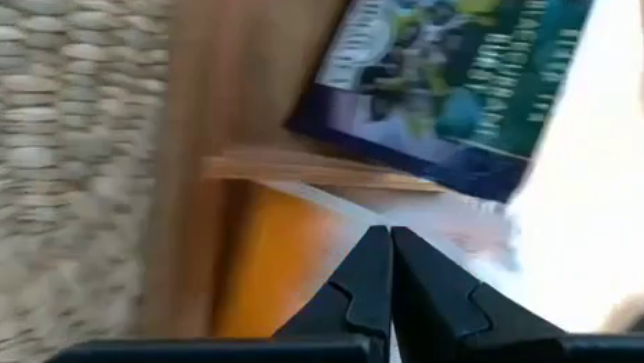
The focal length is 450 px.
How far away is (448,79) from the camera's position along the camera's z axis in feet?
0.362

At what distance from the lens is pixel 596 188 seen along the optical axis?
0.246 meters

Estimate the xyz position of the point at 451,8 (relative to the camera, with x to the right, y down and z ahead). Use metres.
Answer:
(0.035, -0.046, 0.115)

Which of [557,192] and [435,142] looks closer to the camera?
[435,142]

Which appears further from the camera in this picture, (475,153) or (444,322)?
(475,153)

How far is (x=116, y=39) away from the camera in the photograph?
127 millimetres

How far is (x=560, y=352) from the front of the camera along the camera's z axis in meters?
0.035

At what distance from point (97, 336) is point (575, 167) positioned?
9.24 inches

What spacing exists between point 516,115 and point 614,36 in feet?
0.614

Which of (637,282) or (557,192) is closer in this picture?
(557,192)

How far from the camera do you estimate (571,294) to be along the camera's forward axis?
0.830ft

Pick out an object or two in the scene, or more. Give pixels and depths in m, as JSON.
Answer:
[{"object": "dark sachet", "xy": [462, 61], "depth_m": 0.109}]

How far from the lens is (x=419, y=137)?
0.112 meters

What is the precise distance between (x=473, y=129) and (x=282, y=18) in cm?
7.1

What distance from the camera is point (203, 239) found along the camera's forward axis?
5.29 inches

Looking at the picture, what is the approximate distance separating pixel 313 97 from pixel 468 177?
5.6 cm

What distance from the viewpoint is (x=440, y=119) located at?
110 millimetres

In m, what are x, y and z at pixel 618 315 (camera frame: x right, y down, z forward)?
(0.195, 0.088, 0.280)
